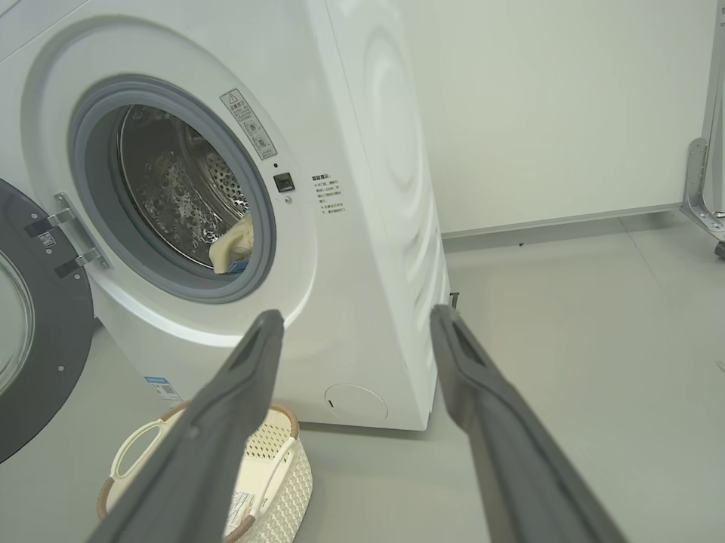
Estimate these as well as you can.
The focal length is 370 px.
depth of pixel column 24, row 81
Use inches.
Depth: 19 inches.
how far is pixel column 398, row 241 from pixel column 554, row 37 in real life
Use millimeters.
It comes to 697 millimeters.
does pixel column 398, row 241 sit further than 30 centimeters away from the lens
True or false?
True
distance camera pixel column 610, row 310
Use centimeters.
About 82 centimeters from the camera.
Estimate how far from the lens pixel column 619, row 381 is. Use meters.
It's roughly 0.65 meters from the lens.
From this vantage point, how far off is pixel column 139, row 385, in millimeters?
I'd estimate 1037 millimeters.
